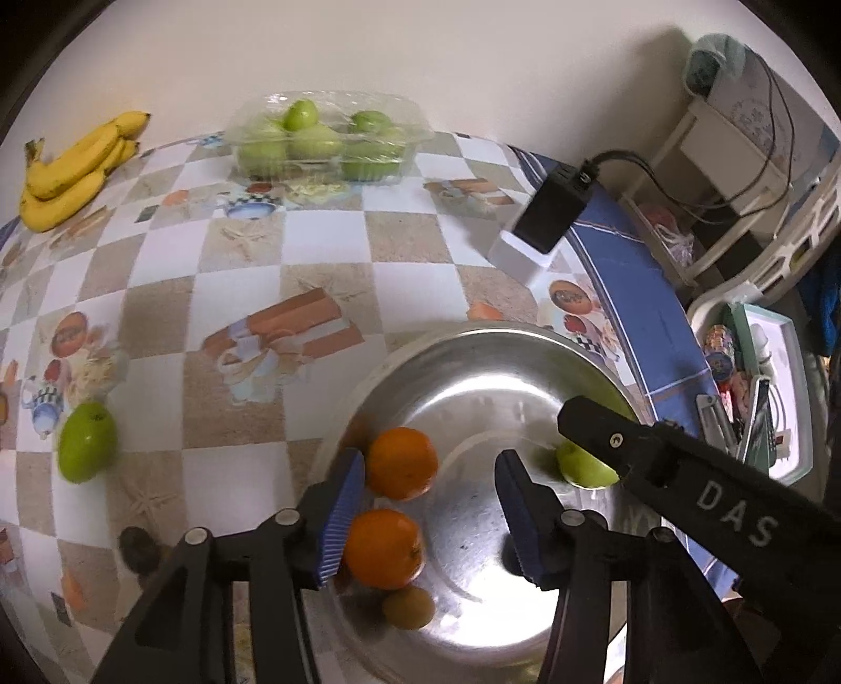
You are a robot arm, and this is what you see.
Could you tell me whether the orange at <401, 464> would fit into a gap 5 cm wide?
Yes.
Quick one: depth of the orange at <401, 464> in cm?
About 14.9 cm.
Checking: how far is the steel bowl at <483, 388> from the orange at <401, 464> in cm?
About 8.3 cm.
